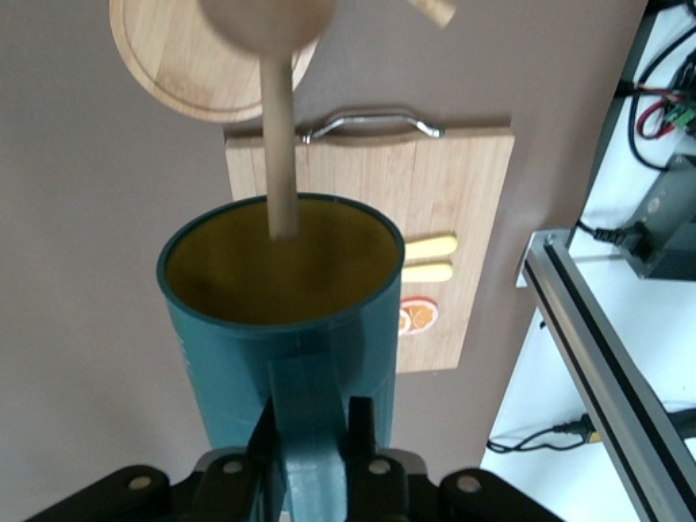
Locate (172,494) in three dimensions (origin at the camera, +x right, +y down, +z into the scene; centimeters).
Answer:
(-3.9, 5.2, 11.7)

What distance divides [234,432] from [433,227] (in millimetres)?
351

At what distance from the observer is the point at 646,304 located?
2.120 ft

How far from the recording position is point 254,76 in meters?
0.38

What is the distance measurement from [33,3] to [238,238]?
269mm

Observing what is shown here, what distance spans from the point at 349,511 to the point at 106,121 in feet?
1.27

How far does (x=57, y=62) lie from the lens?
36.9 centimetres

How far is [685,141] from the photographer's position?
483 mm

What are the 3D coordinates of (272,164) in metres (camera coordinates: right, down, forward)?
(-0.024, -0.030, 0.164)

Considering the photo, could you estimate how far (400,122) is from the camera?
0.42m

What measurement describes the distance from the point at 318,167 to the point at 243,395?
29.6 cm

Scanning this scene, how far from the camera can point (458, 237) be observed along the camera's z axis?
0.50 meters

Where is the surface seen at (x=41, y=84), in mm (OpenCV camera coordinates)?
(-224, -129, 378)

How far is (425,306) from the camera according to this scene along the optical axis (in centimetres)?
56.3

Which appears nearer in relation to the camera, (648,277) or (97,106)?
(97,106)

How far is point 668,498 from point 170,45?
1.486 ft

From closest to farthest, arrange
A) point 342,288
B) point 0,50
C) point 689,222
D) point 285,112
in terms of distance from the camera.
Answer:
point 285,112, point 342,288, point 0,50, point 689,222

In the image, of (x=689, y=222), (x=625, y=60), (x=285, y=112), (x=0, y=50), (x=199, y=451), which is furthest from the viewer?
(x=199, y=451)

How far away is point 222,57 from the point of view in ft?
1.21

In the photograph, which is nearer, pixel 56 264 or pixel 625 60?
pixel 625 60

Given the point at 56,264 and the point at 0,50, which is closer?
the point at 0,50

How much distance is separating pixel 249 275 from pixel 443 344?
449 mm

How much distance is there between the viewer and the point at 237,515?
0.320ft
